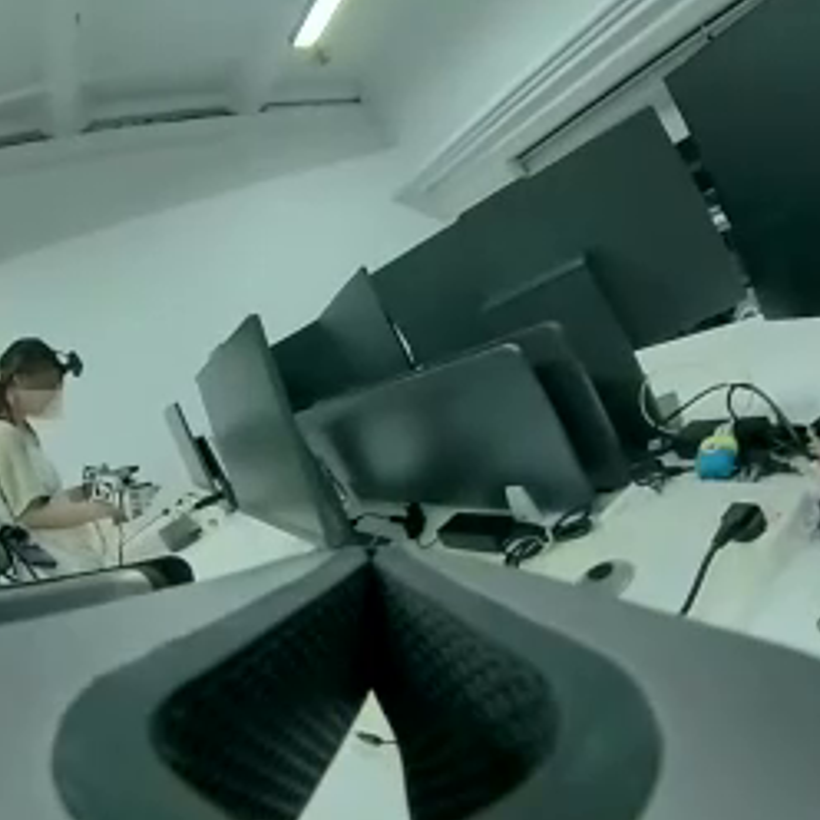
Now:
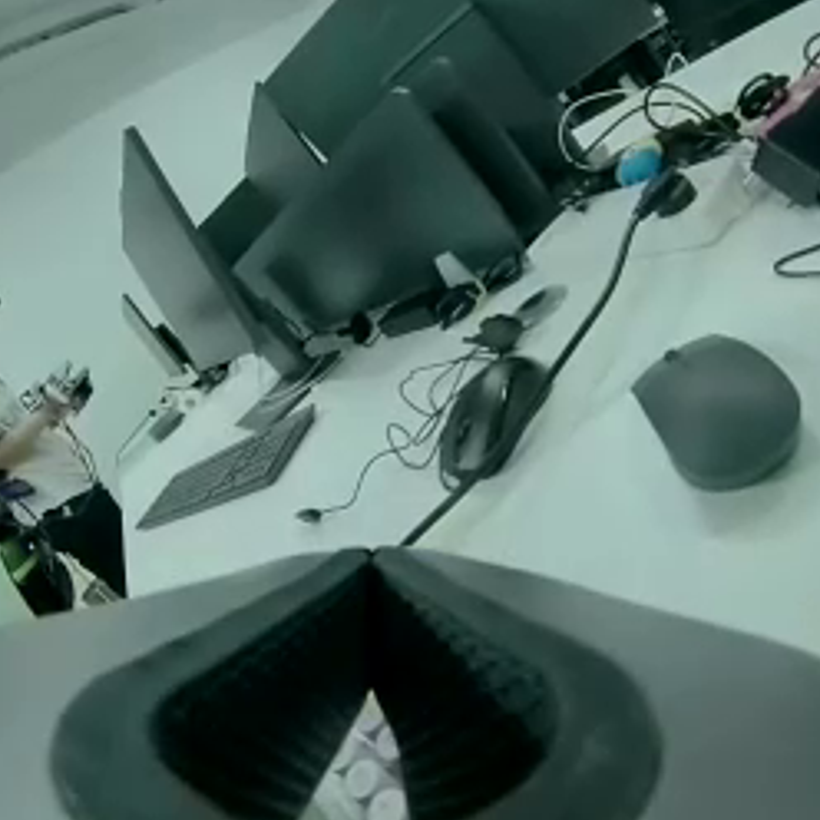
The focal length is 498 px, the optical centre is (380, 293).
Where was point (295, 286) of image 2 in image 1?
[351, 451]
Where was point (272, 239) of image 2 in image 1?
[341, 407]
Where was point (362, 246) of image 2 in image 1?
[434, 452]
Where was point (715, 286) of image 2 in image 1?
[766, 619]
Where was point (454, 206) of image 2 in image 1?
[534, 444]
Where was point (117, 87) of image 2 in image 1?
[205, 184]
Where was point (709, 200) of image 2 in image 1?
[776, 537]
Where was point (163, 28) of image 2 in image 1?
[258, 138]
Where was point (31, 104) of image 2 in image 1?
[121, 179]
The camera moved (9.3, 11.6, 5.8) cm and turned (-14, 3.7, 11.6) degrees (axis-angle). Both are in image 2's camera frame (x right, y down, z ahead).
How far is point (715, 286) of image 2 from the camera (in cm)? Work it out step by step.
Match in image 1: (766, 619)
Lens distortion: too large to triangulate
Depth by eye ≈ 28.7 cm
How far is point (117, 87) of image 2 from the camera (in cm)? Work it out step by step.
Match in image 1: (205, 184)
Lens distortion: too large to triangulate
Depth by eye ≈ 299.2 cm
